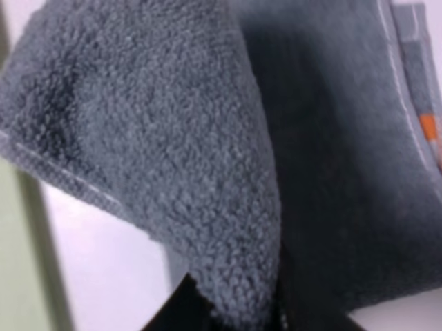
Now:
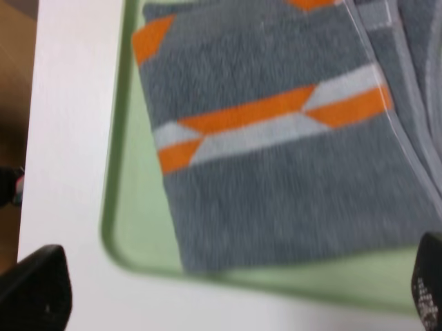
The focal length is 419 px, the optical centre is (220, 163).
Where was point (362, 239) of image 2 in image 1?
out of view
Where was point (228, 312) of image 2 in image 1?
out of view
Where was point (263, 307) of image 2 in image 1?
out of view
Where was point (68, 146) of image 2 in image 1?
out of view
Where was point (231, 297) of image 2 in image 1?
out of view
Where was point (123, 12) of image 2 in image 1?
out of view
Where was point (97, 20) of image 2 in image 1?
out of view
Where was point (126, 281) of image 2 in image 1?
out of view
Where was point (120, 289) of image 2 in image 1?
out of view
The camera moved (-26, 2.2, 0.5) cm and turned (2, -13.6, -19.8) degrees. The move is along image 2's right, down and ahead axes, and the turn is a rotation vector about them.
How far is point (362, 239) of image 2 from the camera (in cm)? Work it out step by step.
Match in image 1: out of view, so can't triangulate
Depth ~ 24.4 cm
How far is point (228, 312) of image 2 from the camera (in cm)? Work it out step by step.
Match in image 1: out of view, so can't triangulate
Depth ~ 26.9 cm
